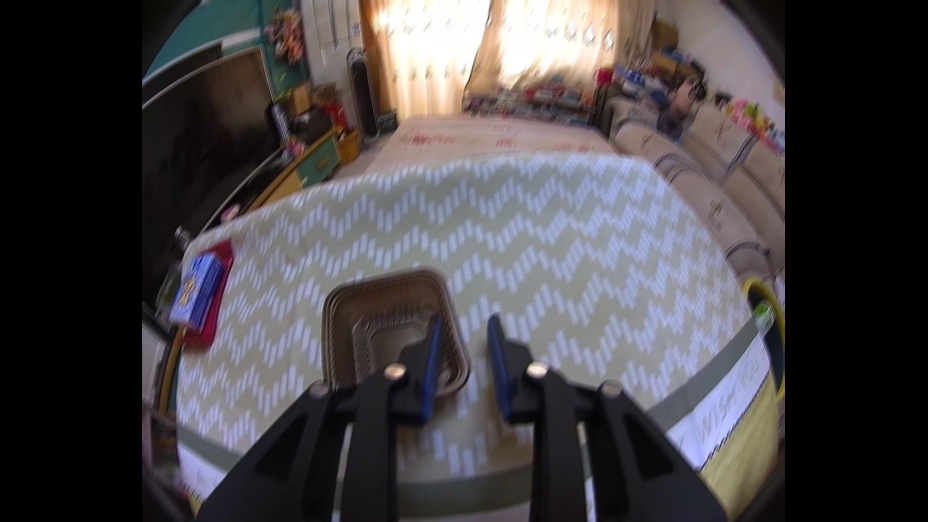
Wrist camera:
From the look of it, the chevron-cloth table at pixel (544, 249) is 0.168 metres from the camera.
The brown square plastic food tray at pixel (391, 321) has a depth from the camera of 0.133 metres.
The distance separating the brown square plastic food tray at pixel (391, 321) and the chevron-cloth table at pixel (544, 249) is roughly 0.113 metres.
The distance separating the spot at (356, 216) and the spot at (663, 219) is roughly 0.287 metres.
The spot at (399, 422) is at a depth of 0.063 metres.
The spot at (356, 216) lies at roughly 0.178 metres from the camera.
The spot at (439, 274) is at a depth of 0.123 metres.
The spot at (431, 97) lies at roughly 2.090 metres from the camera.
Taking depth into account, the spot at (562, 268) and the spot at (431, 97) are 2.604 metres apart.
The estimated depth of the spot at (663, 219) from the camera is 0.186 metres.
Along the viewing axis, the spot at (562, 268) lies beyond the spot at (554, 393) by 0.094 metres.
